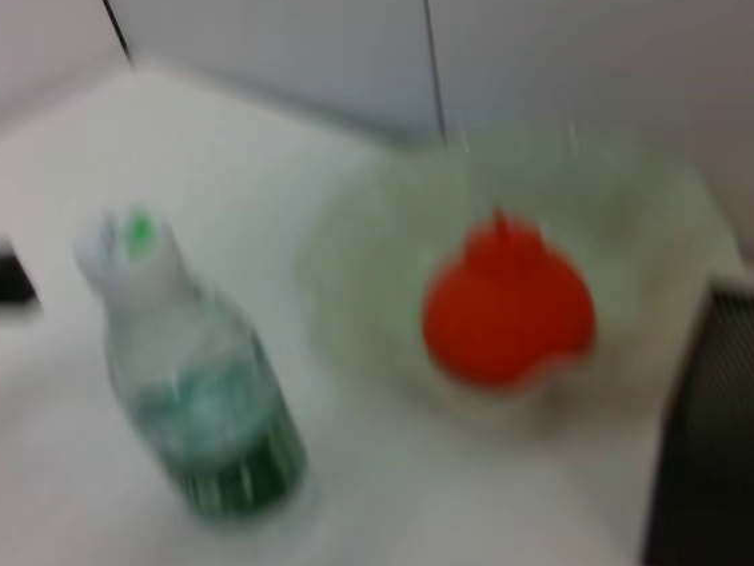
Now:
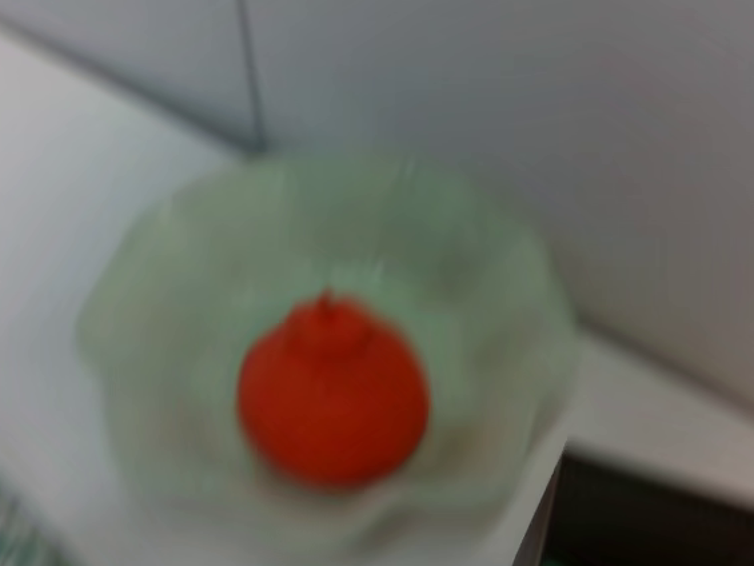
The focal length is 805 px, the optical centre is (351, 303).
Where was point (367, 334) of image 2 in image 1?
[533, 249]
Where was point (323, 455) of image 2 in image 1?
[497, 351]
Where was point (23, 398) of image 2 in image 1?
hidden
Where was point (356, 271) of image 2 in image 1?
hidden
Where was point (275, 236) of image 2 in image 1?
[453, 206]
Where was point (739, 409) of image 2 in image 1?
out of view
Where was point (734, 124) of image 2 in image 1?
out of view
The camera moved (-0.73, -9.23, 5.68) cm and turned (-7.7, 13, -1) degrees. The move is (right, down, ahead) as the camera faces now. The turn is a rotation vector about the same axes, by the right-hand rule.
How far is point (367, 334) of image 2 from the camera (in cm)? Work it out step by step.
In image 1: (533, 249)
Lens distortion: small
With the camera's turn undone = (533, 249) rotated by (7.7, -13, 1) degrees = (350, 143)
Shift in y = 143 - 334 = -191 px
Pixels from centre = 143 - 303 = -160 px
Depth = (focal length * move down - pixels from centre * move ahead) / shift = (805 * (-9.23) - (-160) * 5.68) / (-191) = (-7430.15 - (-908.8)) / (-191) = -6521.35 / (-191) = 34.1 cm
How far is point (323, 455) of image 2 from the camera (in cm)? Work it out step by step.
In image 1: (497, 351)
Lens distortion: small
With the camera's turn undone = (497, 351) rotated by (7.7, -13, 1) degrees = (313, 243)
Shift in y = 243 - 455 = -212 px
Pixels from centre = 243 - 303 = -60 px
Depth = (focal length * move down - pixels from centre * move ahead) / shift = (805 * (-9.23) - (-60) * 5.68) / (-212) = (-7430.15 - (-340.8)) / (-212) = -7089.35 / (-212) = 33.4 cm
